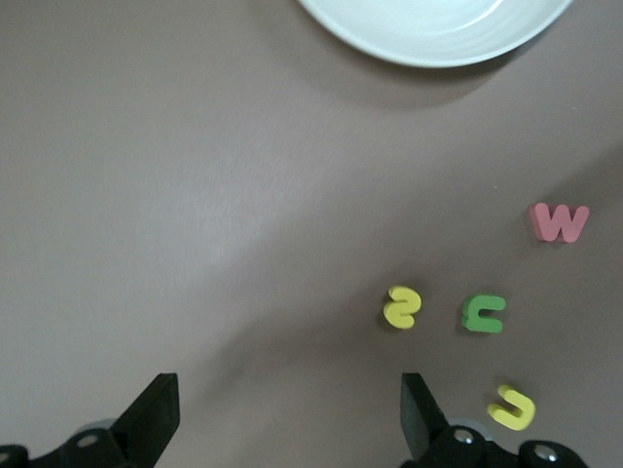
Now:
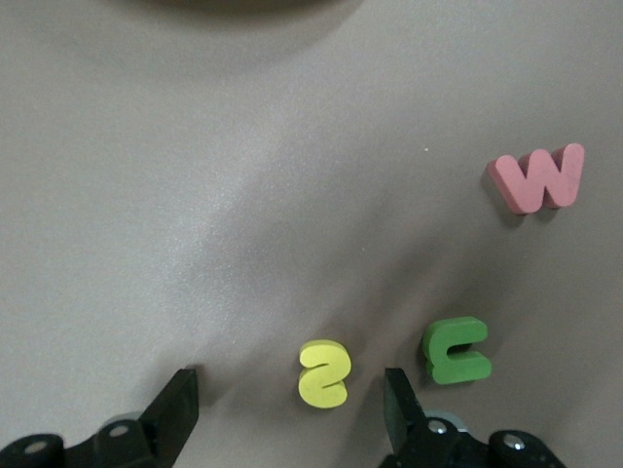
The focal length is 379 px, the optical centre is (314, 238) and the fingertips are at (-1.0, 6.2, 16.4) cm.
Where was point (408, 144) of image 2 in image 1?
[484, 181]
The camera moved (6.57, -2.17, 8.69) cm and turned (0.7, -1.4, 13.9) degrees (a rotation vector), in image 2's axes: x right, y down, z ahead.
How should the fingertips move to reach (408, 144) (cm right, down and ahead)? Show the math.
Same point in image 1: (484, 181)
Lens distortion: small
With the camera's turn undone = (484, 181) rotated by (-0.7, 1.4, -13.9) degrees = (476, 145)
Parallax in x = 476 − 408 = 68 px
Pixels from centre = 476 − 314 = 162 px
Depth = (focal length × move right − pixels from centre × move ahead) / parallax = (379 × 6.57 − 162 × 8.69) / 68 = (2490.03 − 1407.78) / 68 = 1082.25 / 68 = 15.9 cm
Right of the camera = (x − centre x) × depth / focal length = (408 − 314) × 15.9 / 379 = 3.9 cm
Down from the camera = (y − centre y) × depth / focal length = (144 − 238) × 15.9 / 379 = -3.9 cm
Offset = (right, down, depth) − fingertips = (3.9, -3.9, 15.9) − (-1.0, 6.2, 16.4) = (4.9, -10.1, -0.5) cm
If I closed now, would that point be between the fingertips? no
